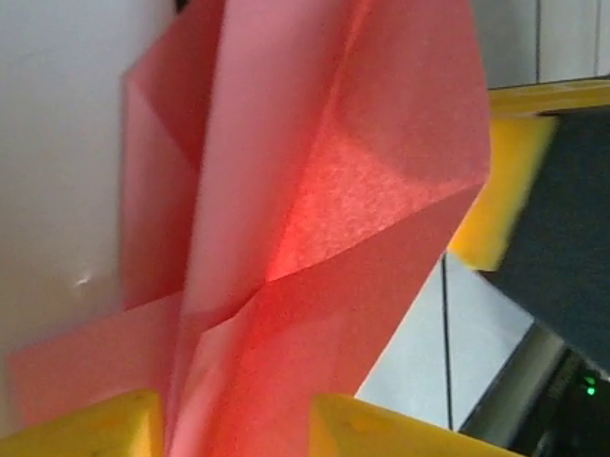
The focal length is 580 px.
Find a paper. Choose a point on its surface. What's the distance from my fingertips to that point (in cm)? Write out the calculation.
Where the fingertips would meet: pixel (234, 419), depth ~ 9.4 cm
Paper: pixel (330, 179), depth ~ 12.9 cm
Forward = object depth - fingertip depth = 12.9 - 9.4 = 3.5 cm
Right of the fingertips ~ 2.2 cm
Down from the fingertips ~ -4.1 cm
Distance = sqrt(forward**2 + right**2 + down**2) = sqrt(3.5**2 + 2.2**2 + (-4.1)**2) = 5.8 cm
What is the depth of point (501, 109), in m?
0.12
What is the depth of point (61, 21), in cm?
9.0
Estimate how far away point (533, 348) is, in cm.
30.2
